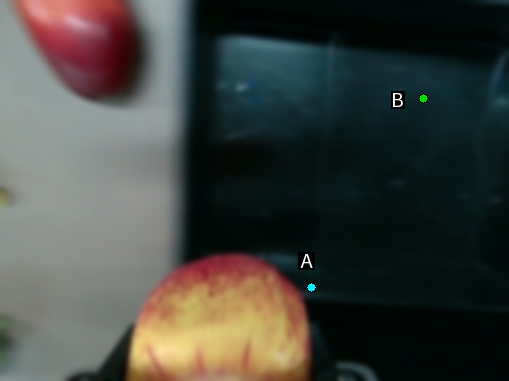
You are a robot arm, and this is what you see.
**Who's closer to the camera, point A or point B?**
point B

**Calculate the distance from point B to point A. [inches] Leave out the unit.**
7.1

